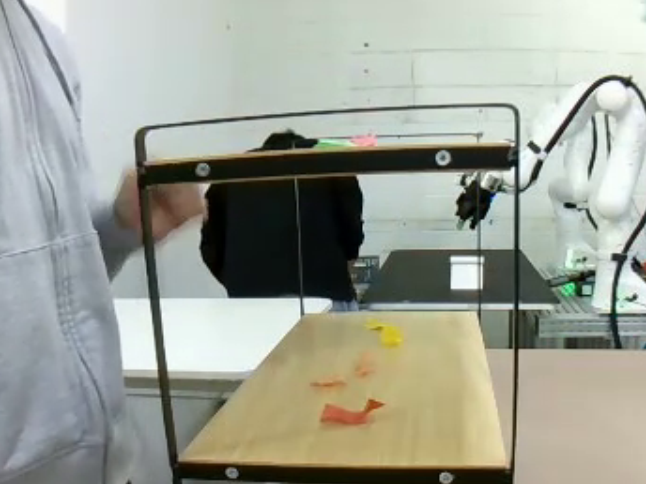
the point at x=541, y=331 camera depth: 6.8 feet.
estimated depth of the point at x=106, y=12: 7.2 feet.
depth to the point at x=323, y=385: 1.7 feet.
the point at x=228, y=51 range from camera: 11.8 feet.
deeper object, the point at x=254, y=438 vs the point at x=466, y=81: The point at x=466, y=81.
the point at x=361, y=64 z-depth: 12.0 feet.
